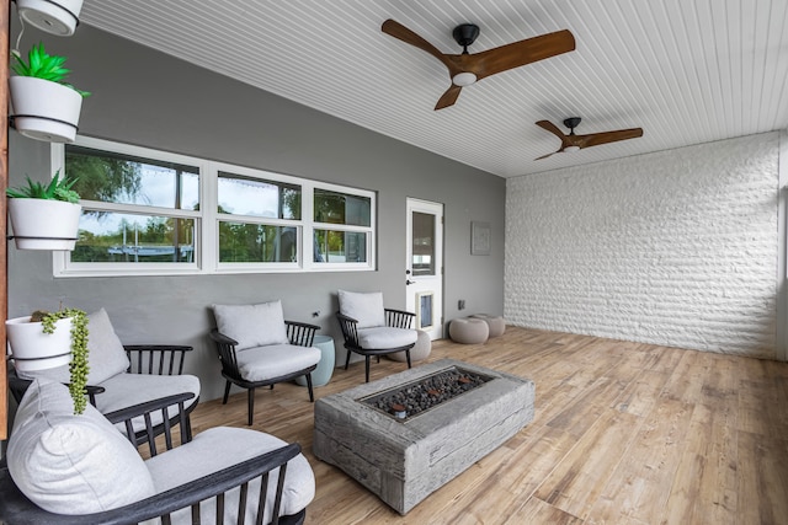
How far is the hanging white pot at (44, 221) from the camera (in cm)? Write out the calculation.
Edge pixels: (9, 223), (79, 223)
Physical span ≈ 18.3 cm
Span in the image = 79 - 9 = 70 px
Focal length ≈ 360 px
Depth = focal length · physical span / span in the image = 360 · 18.3 / 70 = 94.1 cm
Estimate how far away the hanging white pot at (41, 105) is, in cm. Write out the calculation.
Edge pixels: (10, 109), (81, 109)
Physical span ≈ 18.3 cm
Span in the image = 81 - 10 = 71 px
Depth = focal length · physical span / span in the image = 360 · 18.3 / 71 = 92.8 cm
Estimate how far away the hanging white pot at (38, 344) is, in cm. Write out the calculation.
Edge pixels: (8, 343), (71, 343)
Physical span ≈ 16.3 cm
Span in the image = 71 - 8 = 63 px
Depth = focal length · physical span / span in the image = 360 · 16.3 / 63 = 93.1 cm
